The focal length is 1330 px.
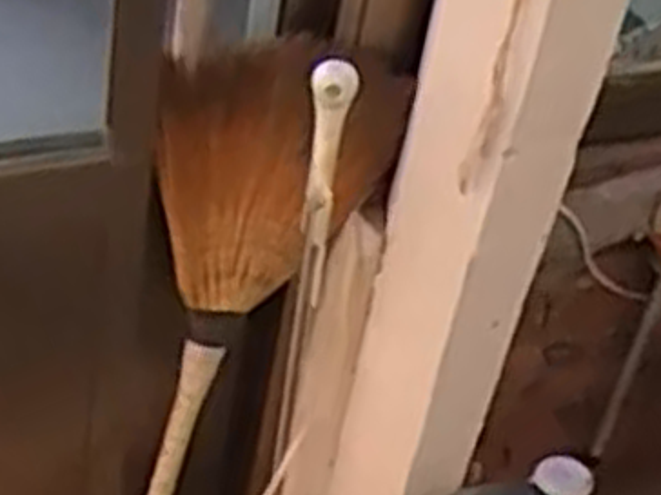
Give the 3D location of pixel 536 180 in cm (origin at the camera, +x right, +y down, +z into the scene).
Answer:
(18.9, -6.1, 125.8)

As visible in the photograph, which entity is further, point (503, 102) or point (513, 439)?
point (513, 439)

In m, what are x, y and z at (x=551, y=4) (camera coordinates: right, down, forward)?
(0.180, -0.198, 1.131)

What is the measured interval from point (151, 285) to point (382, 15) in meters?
0.388

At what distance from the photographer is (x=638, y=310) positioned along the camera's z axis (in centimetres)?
166.0

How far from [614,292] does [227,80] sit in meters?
0.624

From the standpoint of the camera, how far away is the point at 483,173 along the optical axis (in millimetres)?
1234

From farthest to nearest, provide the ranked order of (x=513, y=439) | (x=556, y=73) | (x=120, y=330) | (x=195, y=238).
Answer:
1. (x=513, y=439)
2. (x=120, y=330)
3. (x=195, y=238)
4. (x=556, y=73)

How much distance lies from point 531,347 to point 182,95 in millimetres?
568

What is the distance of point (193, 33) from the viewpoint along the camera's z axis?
1.599m

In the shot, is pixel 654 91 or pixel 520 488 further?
pixel 654 91

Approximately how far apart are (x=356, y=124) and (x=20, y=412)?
1.764 feet

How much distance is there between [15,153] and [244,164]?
223mm

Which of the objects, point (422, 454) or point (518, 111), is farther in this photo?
point (422, 454)

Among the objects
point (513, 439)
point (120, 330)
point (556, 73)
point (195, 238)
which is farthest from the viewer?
point (513, 439)

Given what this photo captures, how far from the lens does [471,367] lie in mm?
1391

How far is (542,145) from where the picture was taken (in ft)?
4.040

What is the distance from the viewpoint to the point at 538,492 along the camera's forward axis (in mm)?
1300

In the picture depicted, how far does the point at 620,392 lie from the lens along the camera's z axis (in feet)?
5.688

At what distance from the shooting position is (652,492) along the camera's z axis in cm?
187.2

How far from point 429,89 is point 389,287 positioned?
224 millimetres

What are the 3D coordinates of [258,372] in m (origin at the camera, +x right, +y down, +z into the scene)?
(-0.079, 0.139, 1.467)

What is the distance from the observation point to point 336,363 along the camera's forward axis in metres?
1.448
